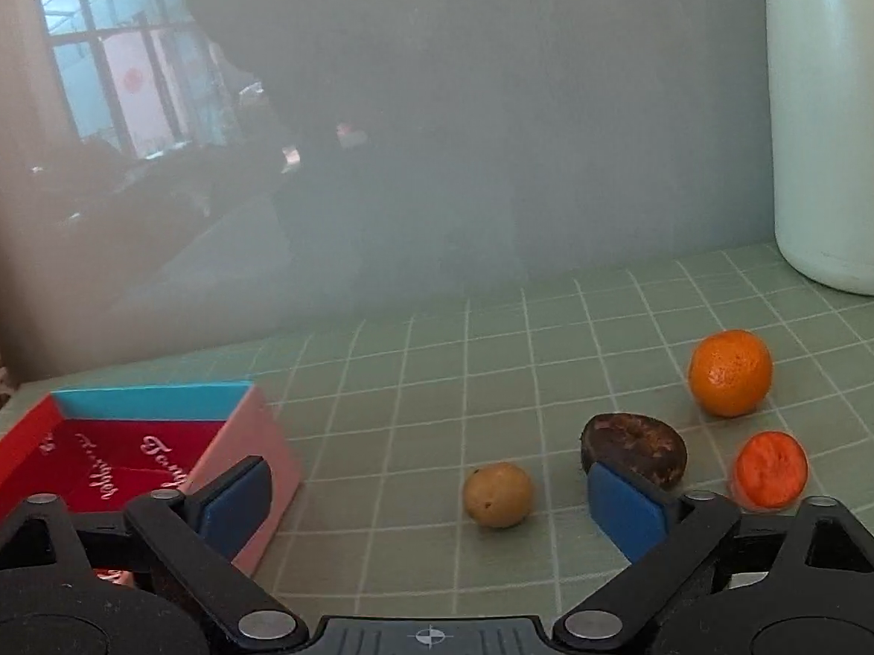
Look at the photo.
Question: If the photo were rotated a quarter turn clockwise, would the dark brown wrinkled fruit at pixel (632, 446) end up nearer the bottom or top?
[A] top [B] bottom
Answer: [B]

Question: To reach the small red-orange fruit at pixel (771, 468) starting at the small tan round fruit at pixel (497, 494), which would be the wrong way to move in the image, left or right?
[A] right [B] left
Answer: [B]

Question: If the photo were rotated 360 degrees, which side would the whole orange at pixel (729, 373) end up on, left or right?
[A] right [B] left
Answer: [A]

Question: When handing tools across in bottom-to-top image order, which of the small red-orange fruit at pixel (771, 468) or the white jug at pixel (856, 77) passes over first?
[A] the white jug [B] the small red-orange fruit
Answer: [B]

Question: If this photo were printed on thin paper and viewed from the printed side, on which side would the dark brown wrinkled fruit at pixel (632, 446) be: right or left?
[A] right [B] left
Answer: [A]

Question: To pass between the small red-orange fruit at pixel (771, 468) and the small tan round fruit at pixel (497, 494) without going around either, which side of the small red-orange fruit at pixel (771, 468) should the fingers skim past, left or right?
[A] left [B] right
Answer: [A]

